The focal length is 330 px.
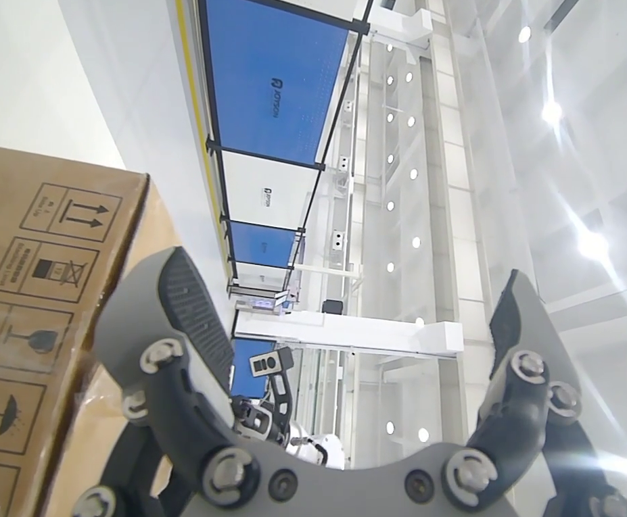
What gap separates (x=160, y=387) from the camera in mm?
76

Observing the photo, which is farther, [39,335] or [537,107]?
[537,107]

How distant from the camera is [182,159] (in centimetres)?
259.2

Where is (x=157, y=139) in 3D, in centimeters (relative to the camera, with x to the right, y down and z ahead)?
(-98.4, -75.5, 212.9)

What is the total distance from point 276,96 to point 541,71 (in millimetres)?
3902

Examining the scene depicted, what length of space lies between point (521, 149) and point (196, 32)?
4.338 meters

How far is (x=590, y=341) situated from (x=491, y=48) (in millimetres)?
4711

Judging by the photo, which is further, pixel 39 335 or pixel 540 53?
pixel 540 53

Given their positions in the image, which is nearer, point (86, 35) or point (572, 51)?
point (86, 35)

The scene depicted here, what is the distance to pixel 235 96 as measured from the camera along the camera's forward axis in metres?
2.659

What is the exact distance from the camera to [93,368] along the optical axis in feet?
0.614

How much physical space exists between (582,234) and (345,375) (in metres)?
4.713

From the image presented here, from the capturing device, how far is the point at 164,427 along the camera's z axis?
0.071 m

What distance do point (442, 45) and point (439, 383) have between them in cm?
586.2

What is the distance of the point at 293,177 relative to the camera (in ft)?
11.200

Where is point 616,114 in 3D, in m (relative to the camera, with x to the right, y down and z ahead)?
(3.360, -1.621, 3.101)

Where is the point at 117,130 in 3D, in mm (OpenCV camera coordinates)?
(-970, -632, 1668)

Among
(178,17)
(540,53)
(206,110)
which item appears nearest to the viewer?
(178,17)

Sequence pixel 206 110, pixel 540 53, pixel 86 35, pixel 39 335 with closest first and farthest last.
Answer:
1. pixel 39 335
2. pixel 86 35
3. pixel 206 110
4. pixel 540 53

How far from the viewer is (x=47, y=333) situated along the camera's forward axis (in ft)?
0.582

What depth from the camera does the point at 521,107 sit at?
432.8 cm

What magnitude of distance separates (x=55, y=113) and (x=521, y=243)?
194.21 inches

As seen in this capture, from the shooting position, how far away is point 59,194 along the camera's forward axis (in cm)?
20.5
